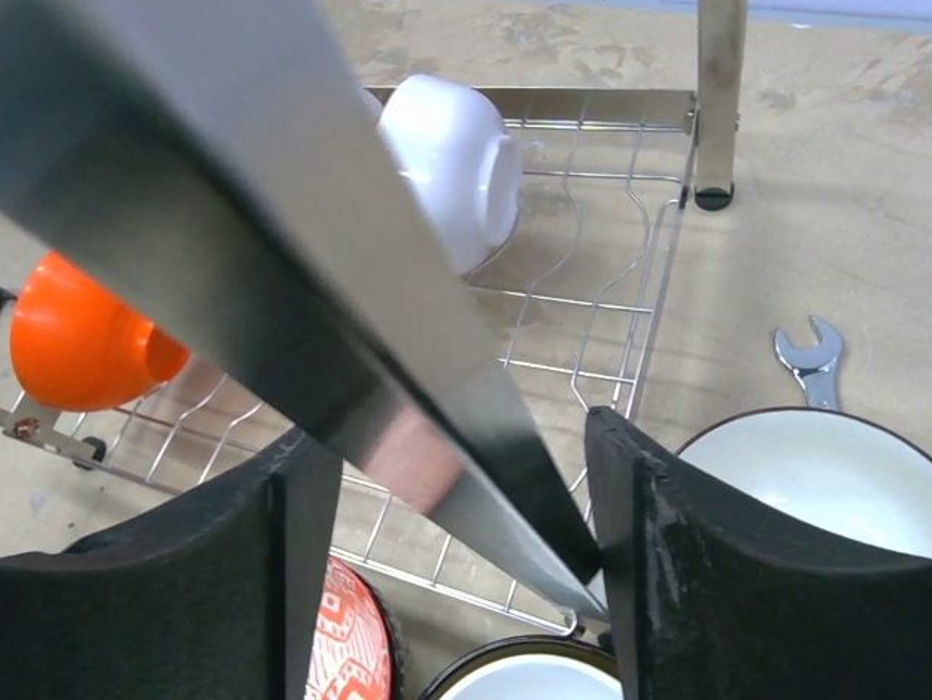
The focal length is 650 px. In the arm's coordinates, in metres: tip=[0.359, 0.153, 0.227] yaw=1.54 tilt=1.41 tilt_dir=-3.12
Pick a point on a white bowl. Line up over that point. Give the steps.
White bowl: at (442, 129)
Where the gripper would land: (605, 577)
Error right in the picture ≈ -0.039 m
Error up in the picture ≈ 0.191 m
Picture right, in the arm's axes = (cos(yaw), sin(yaw)) = (cos(1.54), sin(1.54)) = (0.031, 1.000)
Picture up, in the arm's axes = (-sin(yaw), cos(yaw)) = (-1.000, 0.031)
Move = error right × picture right + error up × picture up = -0.039 × (0.031, 1.000) + 0.191 × (-1.000, 0.031) = (-0.192, -0.033) m
Target = tip + move = (0.359, 0.153) + (-0.192, -0.033) = (0.167, 0.120) m
Distance to move = √((-0.192)² + (-0.033)²) = 0.195 m
Lined up before the move (within 0.02 m)? 0.195 ≥ 0.02, so no
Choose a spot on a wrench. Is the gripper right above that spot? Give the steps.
Wrench: at (811, 363)
Where the gripper would land: (605, 577)
Error right in the picture ≈ 0.119 m
Error up in the picture ≈ 0.100 m
Picture right, in the arm's axes = (cos(yaw), sin(yaw)) = (cos(1.54), sin(1.54)) = (0.031, 1.000)
Picture up, in the arm's axes = (-sin(yaw), cos(yaw)) = (-1.000, 0.031)
Move = error right × picture right + error up × picture up = 0.119 × (0.031, 1.000) + 0.100 × (-1.000, 0.031) = (-0.096, 0.122) m
Target = tip + move = (0.359, 0.153) + (-0.096, 0.122) = (0.263, 0.275) m
Distance to move = √((-0.096)² + 0.122²) = 0.155 m
Lined up (within 0.02 m)? 0.155 ≥ 0.02, so no
